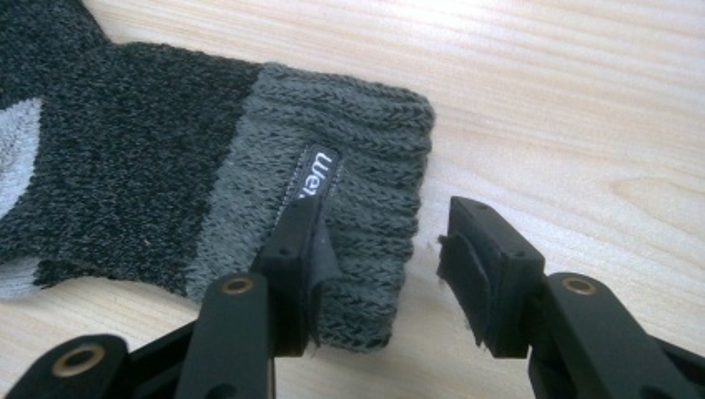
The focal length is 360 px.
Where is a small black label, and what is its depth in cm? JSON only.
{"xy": [315, 178], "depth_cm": 12.6}
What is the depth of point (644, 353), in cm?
5.1
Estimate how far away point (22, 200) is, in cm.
14.5
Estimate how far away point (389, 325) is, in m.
0.11
